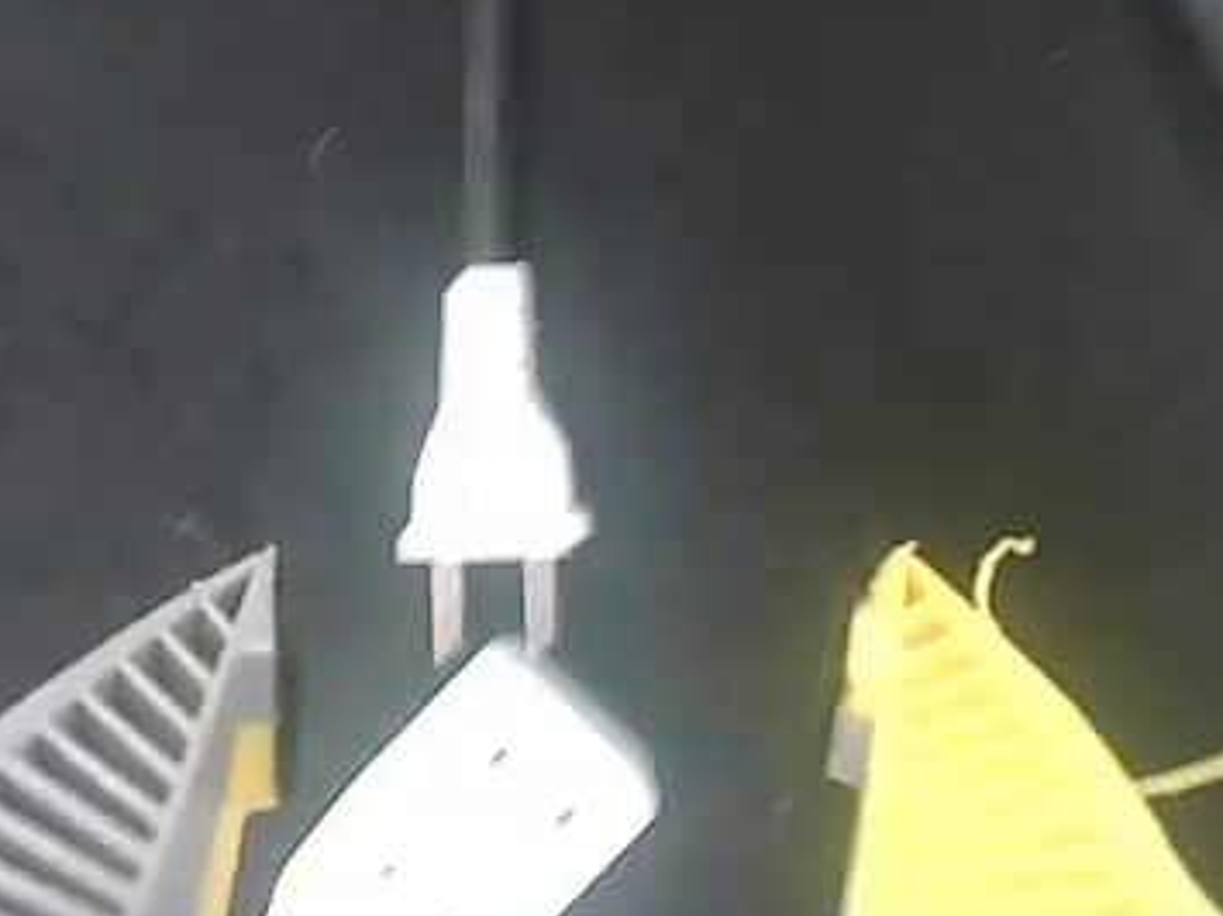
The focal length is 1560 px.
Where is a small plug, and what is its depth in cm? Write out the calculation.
Location: (494, 480)
Endpoints: (422, 450), (574, 480)
Size in pixels = sqrt((574 - 422)^2 + (480 - 450)^2) = 155 px
Physical size ≈ 2.2 cm
Distance from the camera = focal length * physical size / size in pixels = 1560 * 2.2 / 155 = 22.1 cm
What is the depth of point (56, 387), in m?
0.226
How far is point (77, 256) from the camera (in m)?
0.225
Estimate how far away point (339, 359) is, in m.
0.224
